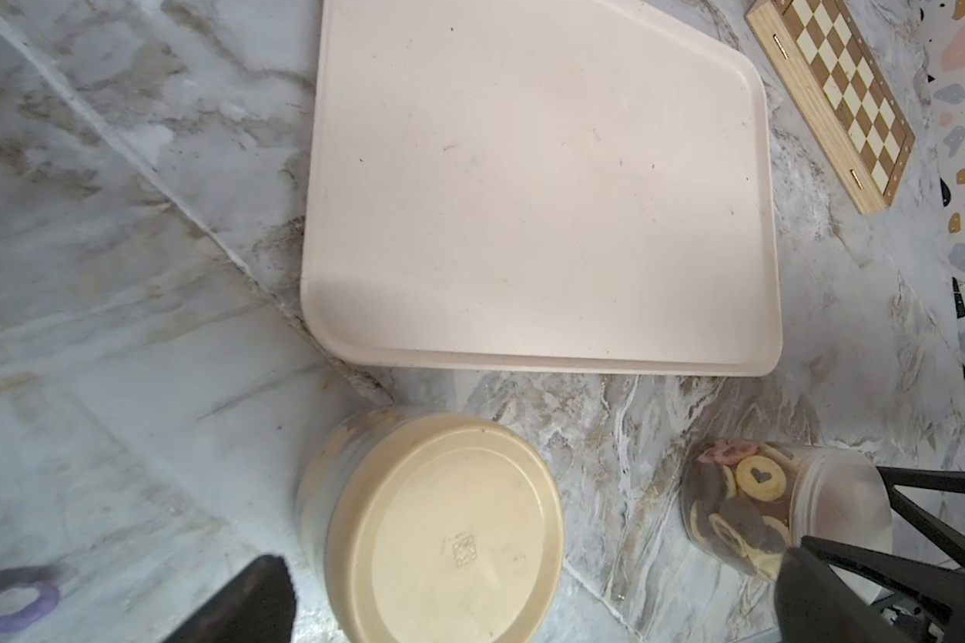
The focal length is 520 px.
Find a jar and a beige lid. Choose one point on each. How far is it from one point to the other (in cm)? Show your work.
Jar: pixel (767, 494), depth ≈ 31.3 cm
Beige lid: pixel (448, 517), depth ≈ 16.8 cm
Gap across the image ≈ 17.6 cm
Depth gap = 31.3 − 16.8 = 14.5 cm
Total distance = √(gap across the image² + depth gap²) = √(17.6² + 14.5²) = 22.8 cm
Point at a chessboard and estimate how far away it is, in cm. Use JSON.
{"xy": [798, 17], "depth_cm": 48.4}
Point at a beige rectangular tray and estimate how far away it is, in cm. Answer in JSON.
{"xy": [541, 212], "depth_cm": 33.4}
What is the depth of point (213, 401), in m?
0.233
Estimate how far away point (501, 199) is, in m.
0.320
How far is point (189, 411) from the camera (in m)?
0.228
